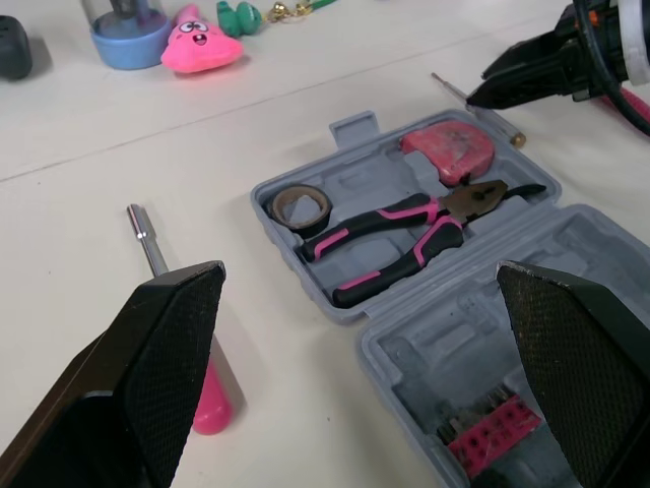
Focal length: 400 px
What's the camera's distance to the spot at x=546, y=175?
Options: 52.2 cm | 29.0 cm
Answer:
29.0 cm
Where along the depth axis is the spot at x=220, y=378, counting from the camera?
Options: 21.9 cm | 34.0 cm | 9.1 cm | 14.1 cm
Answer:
21.9 cm
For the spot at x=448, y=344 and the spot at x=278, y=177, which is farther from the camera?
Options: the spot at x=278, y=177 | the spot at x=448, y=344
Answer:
the spot at x=278, y=177
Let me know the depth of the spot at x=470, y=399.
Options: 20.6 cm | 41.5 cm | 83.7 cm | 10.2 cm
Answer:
20.6 cm
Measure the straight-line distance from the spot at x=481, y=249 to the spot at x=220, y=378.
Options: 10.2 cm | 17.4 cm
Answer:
17.4 cm
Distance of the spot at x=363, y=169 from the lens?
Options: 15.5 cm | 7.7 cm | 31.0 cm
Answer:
31.0 cm
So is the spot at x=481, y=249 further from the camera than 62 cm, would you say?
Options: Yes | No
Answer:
No
